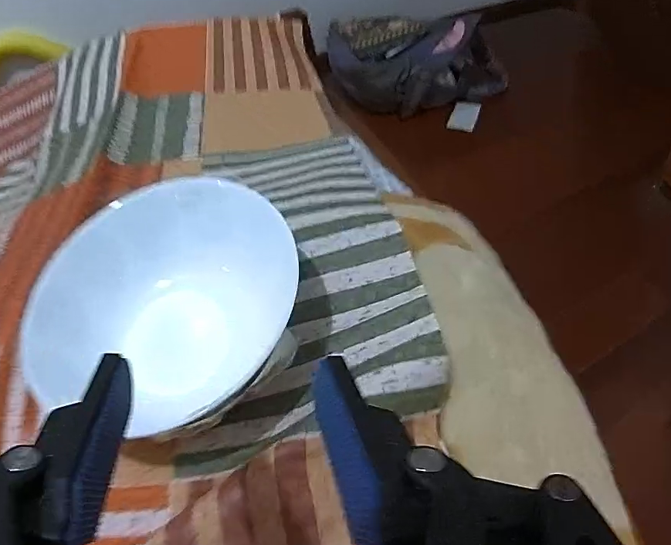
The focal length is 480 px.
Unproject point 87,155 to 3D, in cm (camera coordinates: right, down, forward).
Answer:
(-24.6, -12.0, 42.5)

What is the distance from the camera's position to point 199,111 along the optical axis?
0.466 meters

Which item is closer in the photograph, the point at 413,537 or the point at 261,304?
the point at 413,537

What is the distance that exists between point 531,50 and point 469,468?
173.6 cm

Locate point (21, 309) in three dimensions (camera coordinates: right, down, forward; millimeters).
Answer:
(-216, 28, 281)

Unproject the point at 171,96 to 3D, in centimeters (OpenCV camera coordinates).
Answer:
(-17.5, -19.6, 48.1)

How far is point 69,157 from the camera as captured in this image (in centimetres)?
44.5

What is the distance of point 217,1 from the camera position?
122.2cm

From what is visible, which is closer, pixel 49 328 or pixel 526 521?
pixel 526 521

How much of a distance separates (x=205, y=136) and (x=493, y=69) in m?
1.169

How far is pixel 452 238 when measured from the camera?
29.9 centimetres

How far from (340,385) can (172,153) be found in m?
0.371

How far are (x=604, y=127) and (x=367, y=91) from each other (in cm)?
74.9

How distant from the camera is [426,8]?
1519mm

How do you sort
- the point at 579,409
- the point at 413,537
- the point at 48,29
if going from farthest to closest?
1. the point at 48,29
2. the point at 579,409
3. the point at 413,537

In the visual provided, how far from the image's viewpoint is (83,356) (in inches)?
8.90

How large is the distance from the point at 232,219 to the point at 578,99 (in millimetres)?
1479

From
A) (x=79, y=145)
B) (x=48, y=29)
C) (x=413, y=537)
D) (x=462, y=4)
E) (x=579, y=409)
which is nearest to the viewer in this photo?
(x=413, y=537)

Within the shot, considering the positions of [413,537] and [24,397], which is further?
[24,397]

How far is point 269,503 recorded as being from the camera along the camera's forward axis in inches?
7.27

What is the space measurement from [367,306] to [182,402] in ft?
0.341

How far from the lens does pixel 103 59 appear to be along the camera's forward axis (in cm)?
53.9

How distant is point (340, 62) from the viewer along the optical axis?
49.86 inches
